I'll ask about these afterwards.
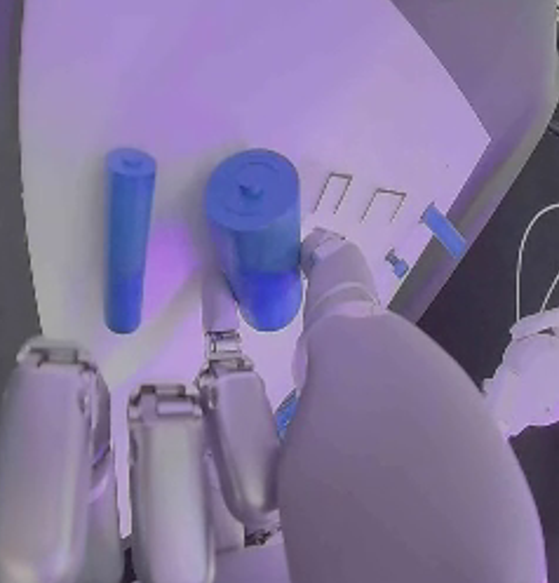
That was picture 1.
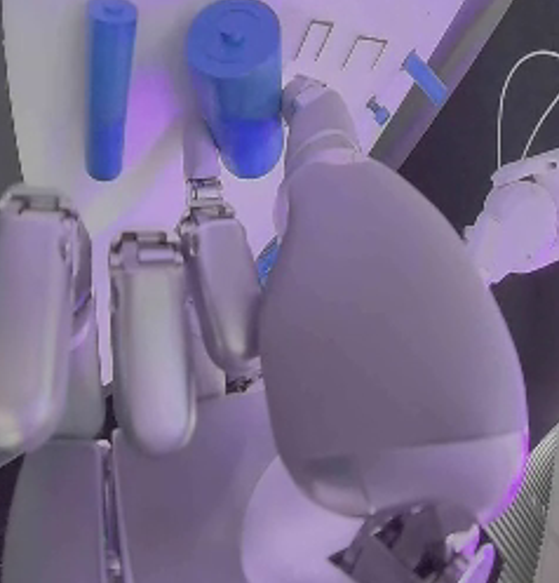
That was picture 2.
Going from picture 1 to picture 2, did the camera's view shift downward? Yes
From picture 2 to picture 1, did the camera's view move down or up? Up
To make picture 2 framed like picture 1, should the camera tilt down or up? Up
